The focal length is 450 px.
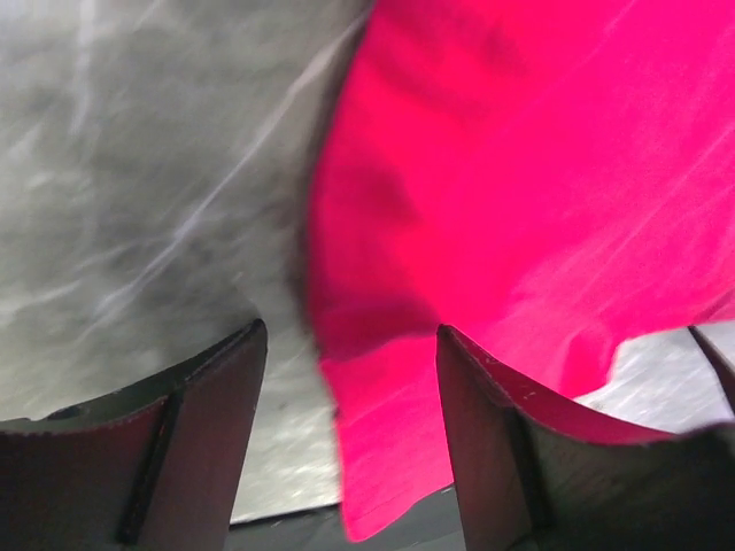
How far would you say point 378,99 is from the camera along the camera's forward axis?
0.12 m

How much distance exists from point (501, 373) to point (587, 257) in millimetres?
143

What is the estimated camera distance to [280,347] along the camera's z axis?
6.20 inches

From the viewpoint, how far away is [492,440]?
0.08 m

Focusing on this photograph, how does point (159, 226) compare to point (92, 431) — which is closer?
point (92, 431)

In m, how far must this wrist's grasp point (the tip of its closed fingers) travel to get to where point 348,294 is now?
0.01

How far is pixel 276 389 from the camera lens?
0.17m

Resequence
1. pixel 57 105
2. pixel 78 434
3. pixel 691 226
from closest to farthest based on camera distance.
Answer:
pixel 78 434 → pixel 57 105 → pixel 691 226

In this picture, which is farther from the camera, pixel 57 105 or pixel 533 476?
pixel 57 105

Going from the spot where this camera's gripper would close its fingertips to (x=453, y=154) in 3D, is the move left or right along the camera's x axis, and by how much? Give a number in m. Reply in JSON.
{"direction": "right", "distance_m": 0.033}

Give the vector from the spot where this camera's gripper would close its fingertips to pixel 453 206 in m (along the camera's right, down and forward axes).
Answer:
(0.036, -0.043, 0.006)

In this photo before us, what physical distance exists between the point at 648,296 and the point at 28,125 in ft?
1.00

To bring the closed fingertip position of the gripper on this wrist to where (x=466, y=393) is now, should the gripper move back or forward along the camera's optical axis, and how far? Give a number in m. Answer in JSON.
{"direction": "back", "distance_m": 0.048}

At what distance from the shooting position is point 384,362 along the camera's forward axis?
186 mm

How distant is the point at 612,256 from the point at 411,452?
0.15 metres

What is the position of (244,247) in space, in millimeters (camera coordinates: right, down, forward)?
(-34, -9, 127)

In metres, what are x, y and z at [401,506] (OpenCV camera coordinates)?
(0.022, 0.145, 0.283)

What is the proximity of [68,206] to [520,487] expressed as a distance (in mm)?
107

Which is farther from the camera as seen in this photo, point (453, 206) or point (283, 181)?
point (453, 206)

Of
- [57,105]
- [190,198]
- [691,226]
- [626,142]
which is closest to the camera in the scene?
[57,105]

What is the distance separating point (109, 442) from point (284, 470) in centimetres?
15.9

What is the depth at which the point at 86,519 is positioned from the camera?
0.06 m

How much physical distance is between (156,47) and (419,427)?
20.2 centimetres

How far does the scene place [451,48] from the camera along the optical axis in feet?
0.38

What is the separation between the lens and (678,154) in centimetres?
19.8

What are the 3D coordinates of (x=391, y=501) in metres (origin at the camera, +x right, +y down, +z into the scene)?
(0.015, 0.135, 0.272)

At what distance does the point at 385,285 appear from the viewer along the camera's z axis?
159 mm
